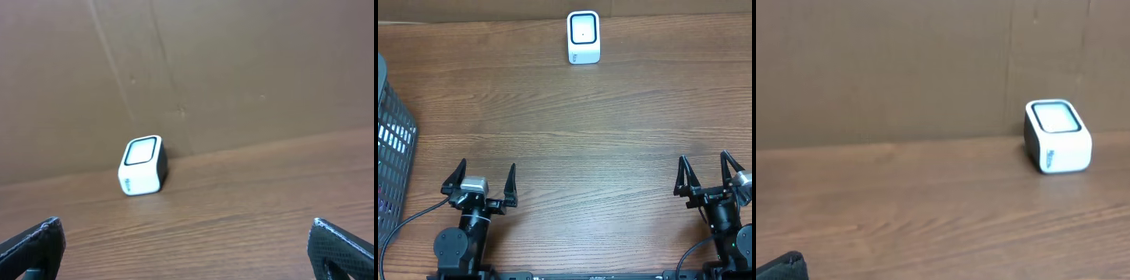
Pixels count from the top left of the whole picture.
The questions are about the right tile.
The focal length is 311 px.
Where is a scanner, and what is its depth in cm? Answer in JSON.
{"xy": [1058, 135], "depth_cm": 50.1}
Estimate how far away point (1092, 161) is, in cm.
55.6
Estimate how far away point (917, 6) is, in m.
0.534
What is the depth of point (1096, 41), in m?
0.591
